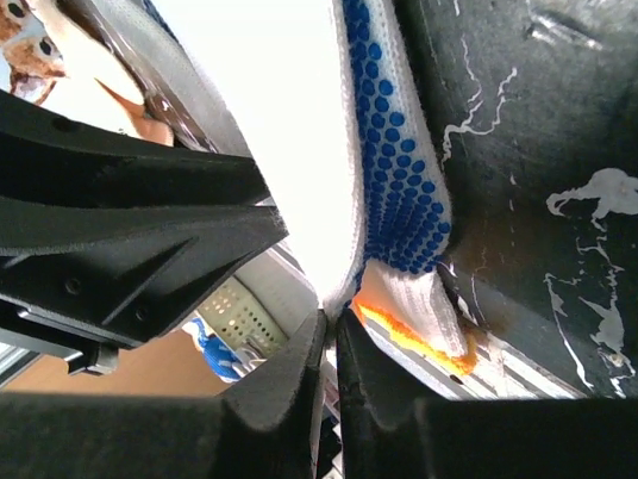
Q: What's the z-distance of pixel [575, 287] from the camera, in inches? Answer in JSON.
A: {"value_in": 3.9}
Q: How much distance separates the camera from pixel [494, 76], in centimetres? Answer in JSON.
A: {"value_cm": 7.8}
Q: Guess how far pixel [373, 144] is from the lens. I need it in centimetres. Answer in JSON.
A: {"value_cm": 10.6}
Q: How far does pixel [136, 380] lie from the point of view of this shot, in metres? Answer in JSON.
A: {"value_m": 1.025}
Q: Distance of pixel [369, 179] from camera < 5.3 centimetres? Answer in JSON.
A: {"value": false}
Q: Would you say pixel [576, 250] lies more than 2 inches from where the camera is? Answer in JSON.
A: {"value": true}
